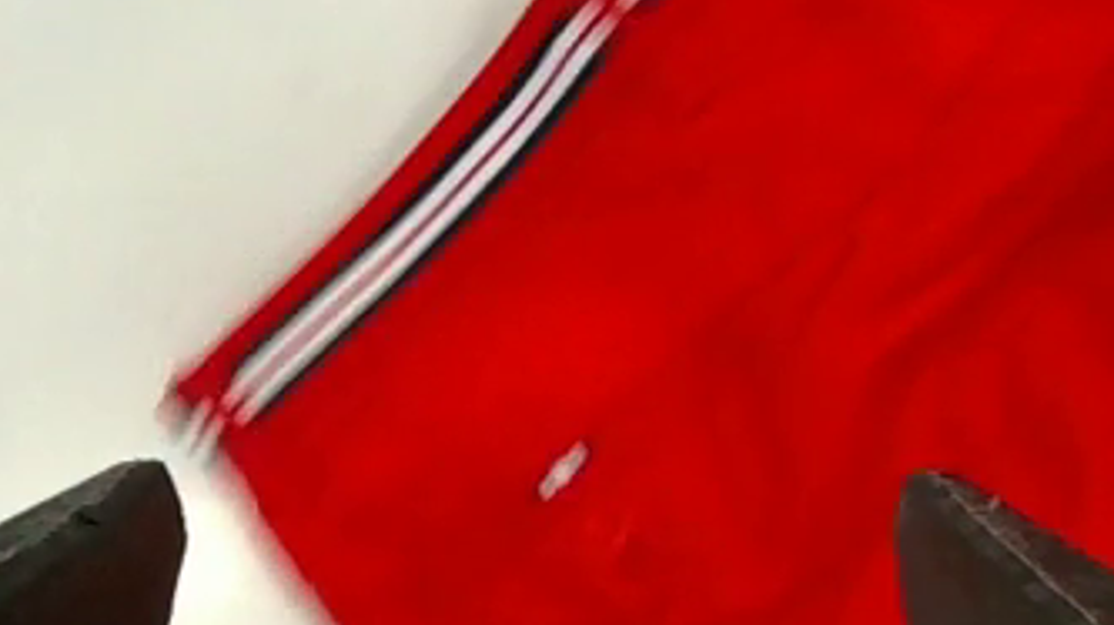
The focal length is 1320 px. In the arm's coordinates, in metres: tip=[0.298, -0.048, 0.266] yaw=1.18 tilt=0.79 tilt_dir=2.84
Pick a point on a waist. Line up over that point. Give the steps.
Waist: at (945, 208)
Going straight down, the gripper lands at: (641, 332)
Error right in the image ≈ 0.080 m
Error up in the image ≈ 0.034 m
Image right, in the arm's axes = (cos(yaw), sin(yaw)) = (cos(1.18), sin(1.18)) = (0.381, 0.925)
Image up, in the arm's axes = (-sin(yaw), cos(yaw)) = (-0.925, 0.381)
Move = error right × image right + error up × image up = 0.080 × (0.381, 0.925) + 0.034 × (-0.925, 0.381) = (-0.001, 0.087) m
Target = tip + move = (0.298, -0.048) + (-0.001, 0.087) = (0.297, 0.039) m
Length of the move = √((-0.001)² + 0.087²) = 0.087 m
Lined up before moving (within 0.02 m)? 0.087 ≥ 0.02, so no
